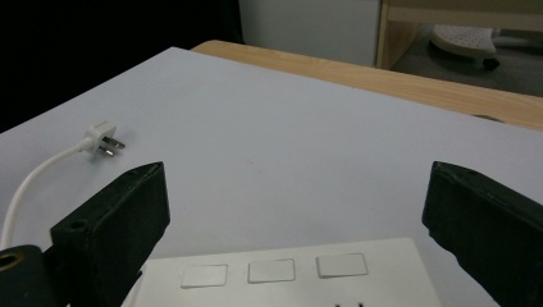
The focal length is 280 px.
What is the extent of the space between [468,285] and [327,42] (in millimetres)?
1448

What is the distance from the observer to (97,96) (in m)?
0.460

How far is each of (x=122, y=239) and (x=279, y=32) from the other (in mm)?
1648

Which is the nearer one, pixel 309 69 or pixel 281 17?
pixel 309 69

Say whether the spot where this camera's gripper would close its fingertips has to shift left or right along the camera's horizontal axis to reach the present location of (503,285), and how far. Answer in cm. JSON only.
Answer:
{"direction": "right", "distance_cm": 4.9}

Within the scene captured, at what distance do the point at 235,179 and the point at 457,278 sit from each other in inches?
7.48

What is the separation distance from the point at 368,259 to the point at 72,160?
0.351 m

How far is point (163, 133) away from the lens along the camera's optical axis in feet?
1.154

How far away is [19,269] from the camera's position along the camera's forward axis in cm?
5.3

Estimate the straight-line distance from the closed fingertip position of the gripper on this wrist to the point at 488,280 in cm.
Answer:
6.8

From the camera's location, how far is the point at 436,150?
261 mm

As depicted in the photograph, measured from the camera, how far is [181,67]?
495 millimetres

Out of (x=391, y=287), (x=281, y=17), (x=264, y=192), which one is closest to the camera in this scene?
(x=391, y=287)

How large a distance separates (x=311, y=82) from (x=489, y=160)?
224 mm

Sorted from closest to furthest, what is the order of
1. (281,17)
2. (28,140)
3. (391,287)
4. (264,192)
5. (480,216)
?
(480,216), (391,287), (264,192), (28,140), (281,17)

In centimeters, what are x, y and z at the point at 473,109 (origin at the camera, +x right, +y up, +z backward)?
(23.8, 5.2, -32.5)

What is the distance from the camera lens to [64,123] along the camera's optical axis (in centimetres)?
40.9

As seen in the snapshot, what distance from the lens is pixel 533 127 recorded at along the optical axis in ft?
0.945

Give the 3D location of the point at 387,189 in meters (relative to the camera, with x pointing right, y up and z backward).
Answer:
(0.099, -0.031, -0.236)

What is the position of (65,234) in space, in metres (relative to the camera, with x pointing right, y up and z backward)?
(-0.043, -0.017, -0.057)

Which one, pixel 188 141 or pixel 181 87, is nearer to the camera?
pixel 188 141

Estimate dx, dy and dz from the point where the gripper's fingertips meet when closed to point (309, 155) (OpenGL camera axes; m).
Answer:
(0.030, 0.004, -0.169)

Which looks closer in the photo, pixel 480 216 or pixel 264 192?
pixel 480 216

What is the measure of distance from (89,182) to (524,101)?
19.83 inches

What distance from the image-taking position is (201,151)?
0.313 metres

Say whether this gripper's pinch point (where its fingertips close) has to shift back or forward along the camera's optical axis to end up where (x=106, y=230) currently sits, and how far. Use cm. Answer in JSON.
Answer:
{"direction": "back", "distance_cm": 4.9}

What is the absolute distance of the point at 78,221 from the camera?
0.061 metres
